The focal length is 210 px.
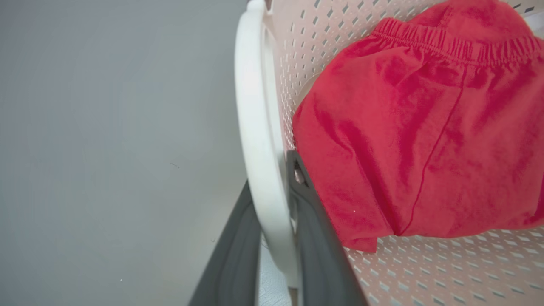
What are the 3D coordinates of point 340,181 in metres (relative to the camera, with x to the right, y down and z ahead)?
(0.053, 0.027, 0.160)

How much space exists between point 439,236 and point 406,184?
0.05m

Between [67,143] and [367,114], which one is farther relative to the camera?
[67,143]

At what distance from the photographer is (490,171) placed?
14.7 centimetres

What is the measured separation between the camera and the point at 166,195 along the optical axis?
22.5 cm

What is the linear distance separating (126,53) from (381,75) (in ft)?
0.84

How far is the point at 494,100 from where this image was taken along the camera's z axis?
0.15m

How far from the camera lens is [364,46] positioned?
0.554 ft

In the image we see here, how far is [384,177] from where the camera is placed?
0.15 metres

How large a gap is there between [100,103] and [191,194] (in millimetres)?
142

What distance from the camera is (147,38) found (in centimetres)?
22.2

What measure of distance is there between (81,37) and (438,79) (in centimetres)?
35.4

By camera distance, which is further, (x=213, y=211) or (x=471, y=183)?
(x=213, y=211)

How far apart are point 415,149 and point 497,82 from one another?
0.08m

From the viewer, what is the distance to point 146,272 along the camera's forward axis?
0.23m

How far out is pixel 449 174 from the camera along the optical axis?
154mm

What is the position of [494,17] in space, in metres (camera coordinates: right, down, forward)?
(0.172, -0.099, 0.147)

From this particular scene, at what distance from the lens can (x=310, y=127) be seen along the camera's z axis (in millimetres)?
167

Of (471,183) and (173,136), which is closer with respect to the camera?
(471,183)

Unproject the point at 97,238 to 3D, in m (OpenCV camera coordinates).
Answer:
(-0.194, 0.103, 0.223)
